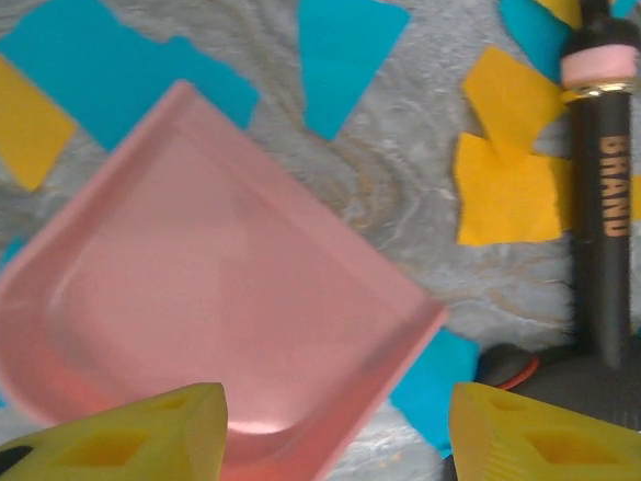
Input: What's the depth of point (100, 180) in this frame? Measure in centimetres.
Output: 16.3 centimetres
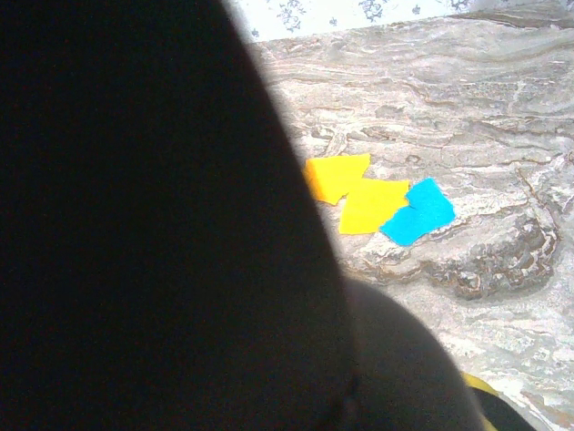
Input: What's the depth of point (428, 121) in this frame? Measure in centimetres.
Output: 38.9 centimetres
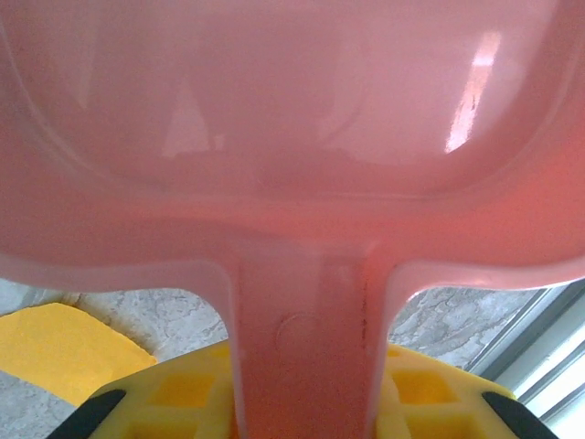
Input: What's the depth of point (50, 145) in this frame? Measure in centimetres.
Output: 8.1 centimetres
